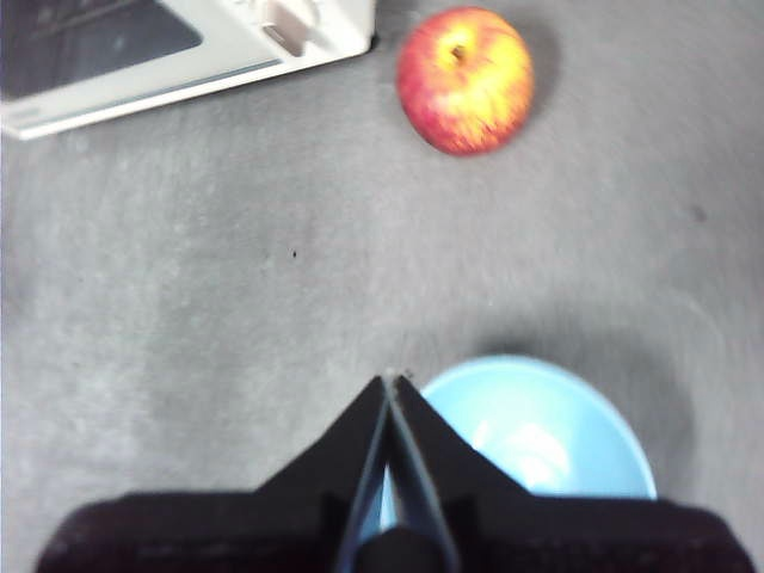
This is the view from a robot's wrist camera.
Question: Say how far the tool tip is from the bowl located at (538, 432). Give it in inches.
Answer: Something like 6.7 inches.

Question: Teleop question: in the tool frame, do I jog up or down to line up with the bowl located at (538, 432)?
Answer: It's down.

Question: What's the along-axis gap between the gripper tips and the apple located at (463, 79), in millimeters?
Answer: Roughly 189 millimeters.

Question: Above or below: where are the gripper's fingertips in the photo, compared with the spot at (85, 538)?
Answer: In the photo, the gripper's fingertips are above the spot at (85, 538).

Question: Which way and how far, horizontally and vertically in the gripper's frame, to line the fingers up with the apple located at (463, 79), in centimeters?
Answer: It's 3.9 centimeters right and 7.1 centimeters up.

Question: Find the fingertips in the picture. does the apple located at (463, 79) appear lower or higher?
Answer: In the picture, the apple located at (463, 79) appears higher than the fingertips.

